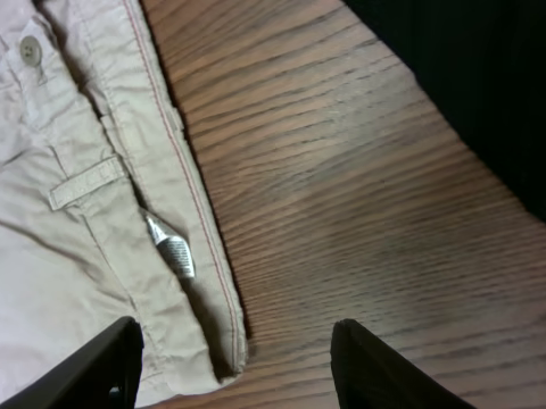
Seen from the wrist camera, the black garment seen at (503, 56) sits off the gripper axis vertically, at 2.5 inches up.
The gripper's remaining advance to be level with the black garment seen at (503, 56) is 2.9 inches.
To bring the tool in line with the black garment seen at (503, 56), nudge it right.
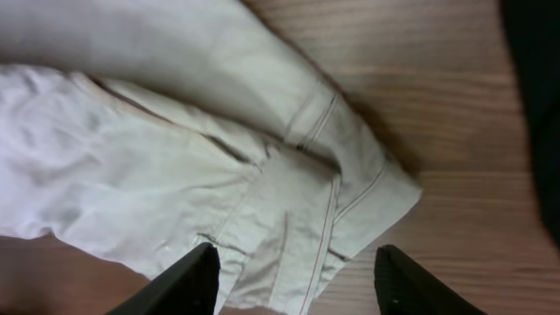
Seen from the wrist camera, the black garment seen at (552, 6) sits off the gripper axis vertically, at 2.8 inches up.
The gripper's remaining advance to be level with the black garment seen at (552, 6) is 5.7 inches.
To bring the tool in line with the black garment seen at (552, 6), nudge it right.
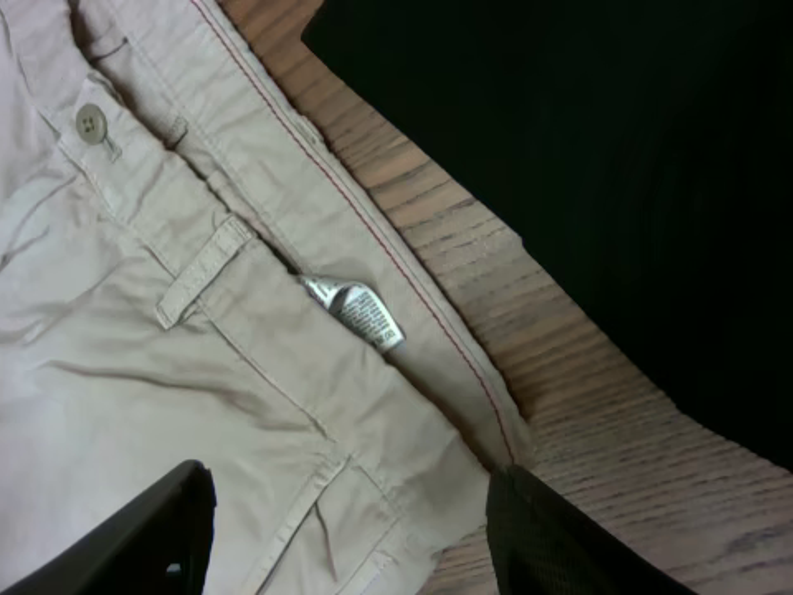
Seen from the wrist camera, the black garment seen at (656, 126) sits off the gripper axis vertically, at 2.0 inches up.
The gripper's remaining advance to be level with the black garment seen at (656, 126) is 3.4 inches.
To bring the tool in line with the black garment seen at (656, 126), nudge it right.
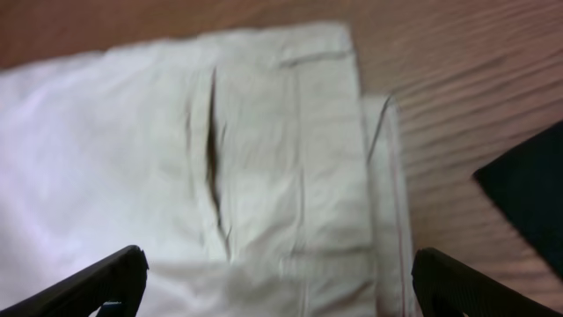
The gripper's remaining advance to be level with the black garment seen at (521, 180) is 2.9 inches.
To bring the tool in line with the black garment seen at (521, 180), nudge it right.
